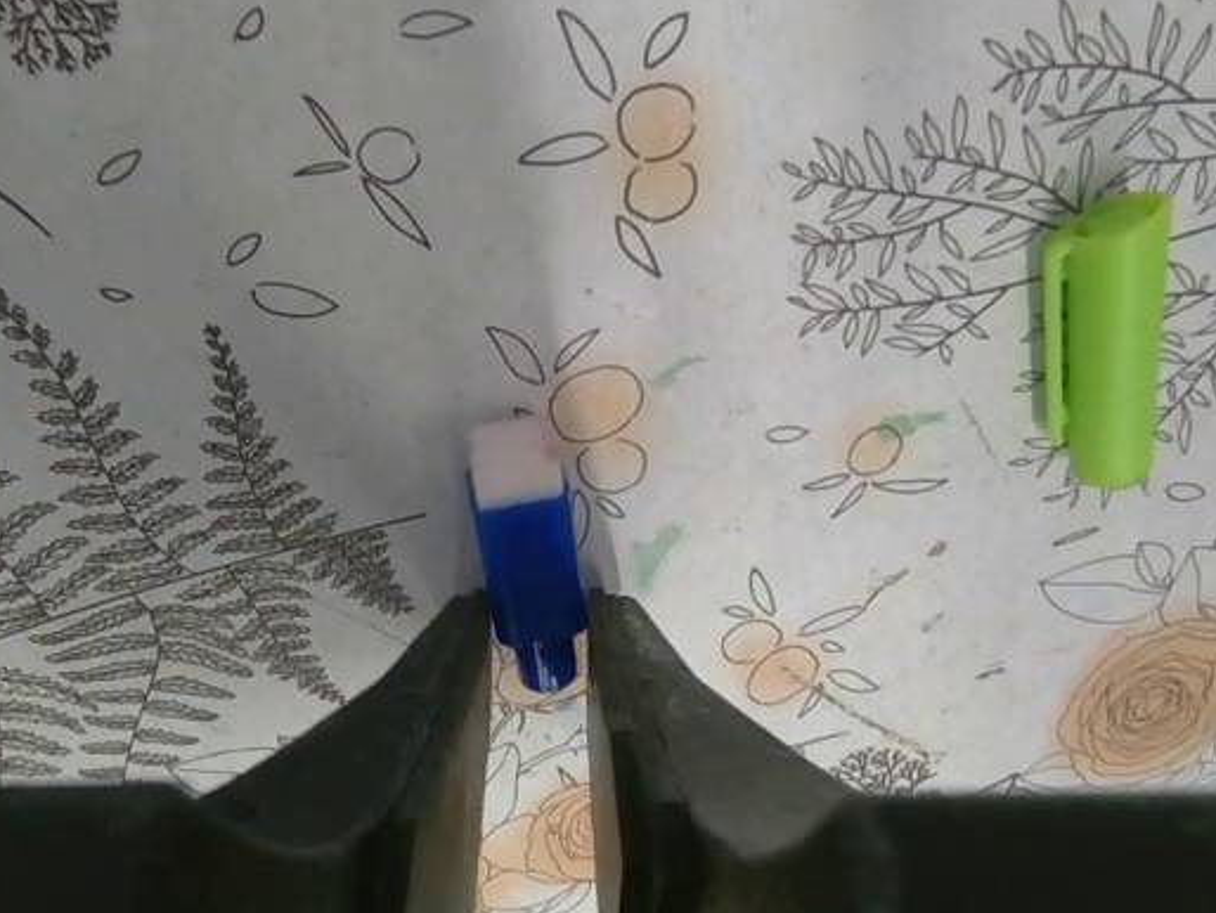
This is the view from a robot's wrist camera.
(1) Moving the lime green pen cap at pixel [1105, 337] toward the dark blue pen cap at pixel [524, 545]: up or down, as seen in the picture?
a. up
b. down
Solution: b
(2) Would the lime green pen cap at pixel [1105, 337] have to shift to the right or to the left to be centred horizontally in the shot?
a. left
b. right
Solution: a
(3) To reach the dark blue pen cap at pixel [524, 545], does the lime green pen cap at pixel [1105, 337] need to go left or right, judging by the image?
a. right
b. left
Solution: b
